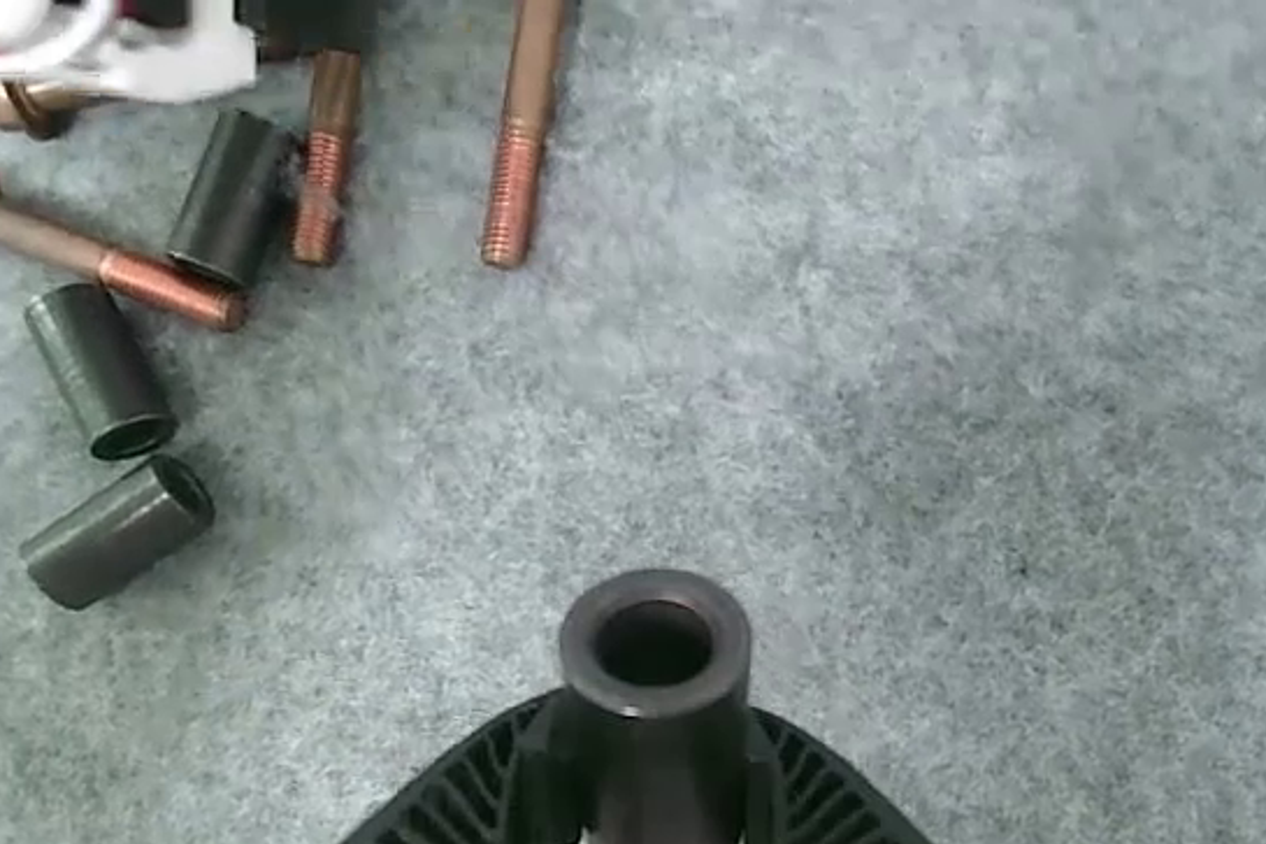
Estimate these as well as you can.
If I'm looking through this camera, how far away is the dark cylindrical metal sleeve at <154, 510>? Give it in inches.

Maybe 8.6 inches.

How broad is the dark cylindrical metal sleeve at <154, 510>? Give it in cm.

I'd put it at 1.8 centimeters.

